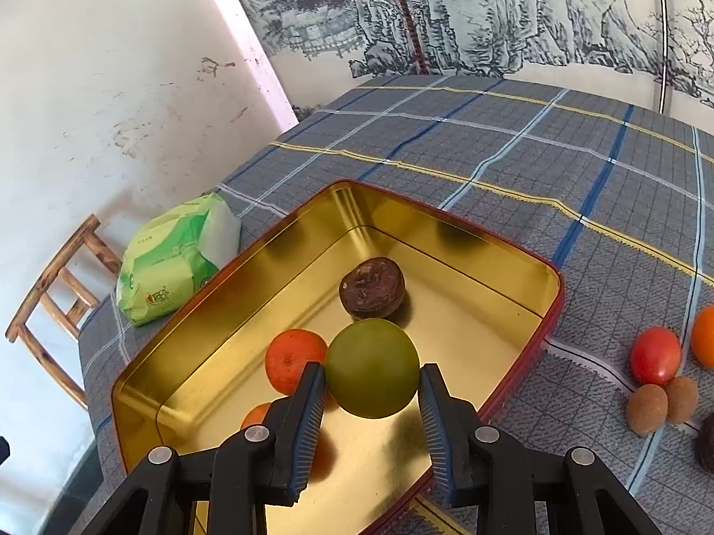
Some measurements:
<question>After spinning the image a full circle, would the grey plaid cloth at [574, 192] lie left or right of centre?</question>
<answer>right</answer>
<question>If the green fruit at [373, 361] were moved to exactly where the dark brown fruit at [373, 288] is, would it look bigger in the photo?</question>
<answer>no</answer>
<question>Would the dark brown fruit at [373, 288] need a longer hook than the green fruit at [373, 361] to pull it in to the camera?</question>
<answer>yes</answer>
